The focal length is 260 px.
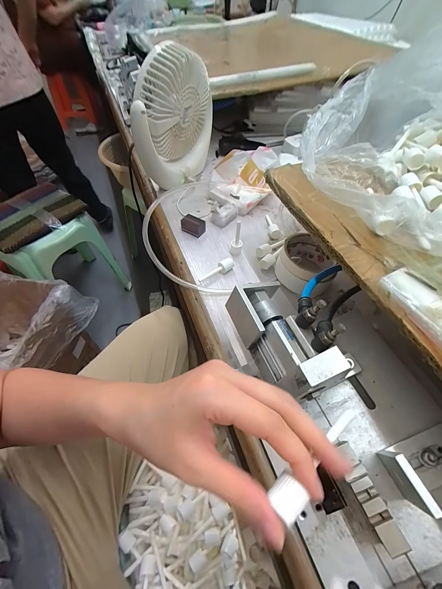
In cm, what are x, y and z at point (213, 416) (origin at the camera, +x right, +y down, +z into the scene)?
(-0.4, 6.9, 14.6)

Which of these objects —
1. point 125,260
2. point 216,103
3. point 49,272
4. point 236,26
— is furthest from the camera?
point 125,260

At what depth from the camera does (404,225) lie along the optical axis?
230 mm

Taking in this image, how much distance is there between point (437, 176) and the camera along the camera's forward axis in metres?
0.286

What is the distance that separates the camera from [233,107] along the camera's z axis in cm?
69.6

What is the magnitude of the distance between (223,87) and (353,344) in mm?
591

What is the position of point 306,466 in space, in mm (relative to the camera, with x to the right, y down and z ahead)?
(47, 93, 139)

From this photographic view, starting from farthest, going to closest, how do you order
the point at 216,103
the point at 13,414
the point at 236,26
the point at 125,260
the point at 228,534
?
the point at 125,260 > the point at 236,26 > the point at 216,103 > the point at 228,534 > the point at 13,414

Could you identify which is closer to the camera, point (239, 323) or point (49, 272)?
point (239, 323)

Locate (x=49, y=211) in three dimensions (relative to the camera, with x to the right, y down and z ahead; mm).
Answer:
(-596, -289, 893)

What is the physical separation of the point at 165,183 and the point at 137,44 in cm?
63.7

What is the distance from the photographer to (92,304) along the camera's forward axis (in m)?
0.792

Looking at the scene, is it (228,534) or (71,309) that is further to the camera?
(71,309)

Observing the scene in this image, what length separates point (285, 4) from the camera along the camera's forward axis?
1373 millimetres

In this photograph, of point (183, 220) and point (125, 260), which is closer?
point (183, 220)

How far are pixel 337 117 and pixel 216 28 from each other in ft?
3.292

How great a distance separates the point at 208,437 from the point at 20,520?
279 mm

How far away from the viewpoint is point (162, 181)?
538 millimetres

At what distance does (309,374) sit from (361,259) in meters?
0.117

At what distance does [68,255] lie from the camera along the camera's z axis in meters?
1.358

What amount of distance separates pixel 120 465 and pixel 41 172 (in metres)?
1.862

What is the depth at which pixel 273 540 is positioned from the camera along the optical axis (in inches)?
5.11

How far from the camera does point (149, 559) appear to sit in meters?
0.336
